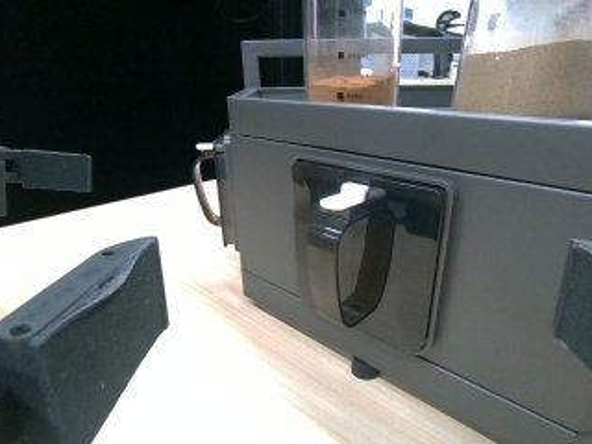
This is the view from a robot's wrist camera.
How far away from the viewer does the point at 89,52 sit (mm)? 1227 mm
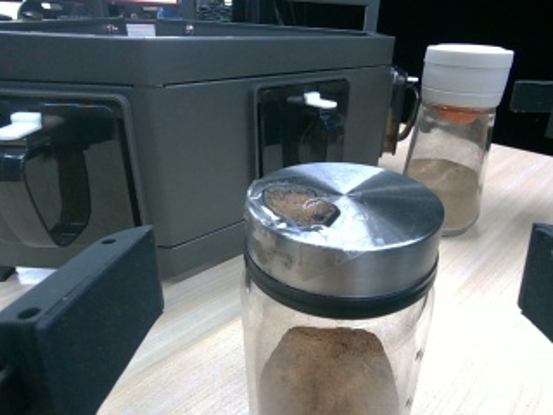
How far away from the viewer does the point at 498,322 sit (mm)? 170 mm
